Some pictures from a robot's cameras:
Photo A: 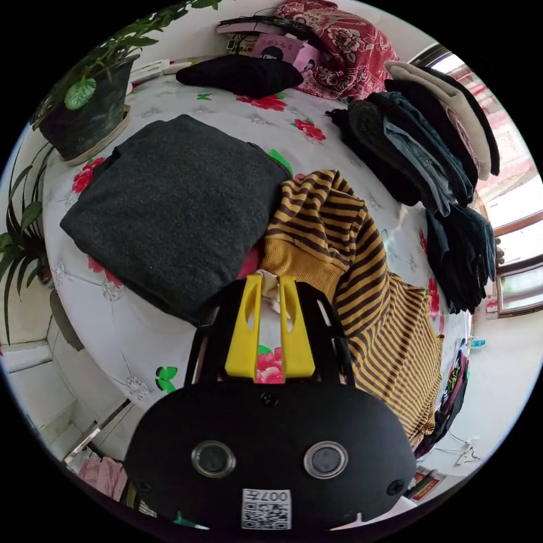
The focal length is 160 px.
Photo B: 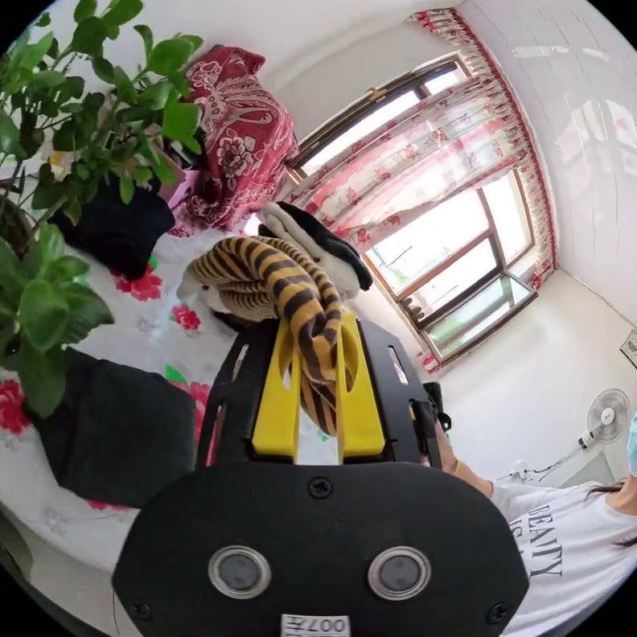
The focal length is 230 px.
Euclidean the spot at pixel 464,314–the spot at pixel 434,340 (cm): 53.1
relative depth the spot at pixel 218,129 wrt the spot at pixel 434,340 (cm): -206.0
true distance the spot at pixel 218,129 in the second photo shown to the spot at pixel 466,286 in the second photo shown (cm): 290.5
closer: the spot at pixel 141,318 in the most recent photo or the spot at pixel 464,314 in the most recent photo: spot at pixel 141,318 in the most recent photo
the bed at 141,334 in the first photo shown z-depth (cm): 13.5
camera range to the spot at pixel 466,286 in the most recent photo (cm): 246.2
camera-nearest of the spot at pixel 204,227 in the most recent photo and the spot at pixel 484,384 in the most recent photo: spot at pixel 204,227 in the most recent photo
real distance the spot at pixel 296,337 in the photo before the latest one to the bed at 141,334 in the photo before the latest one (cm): 17.2
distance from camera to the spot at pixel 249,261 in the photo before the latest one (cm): 18.7
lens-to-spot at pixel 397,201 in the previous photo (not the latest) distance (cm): 35.4
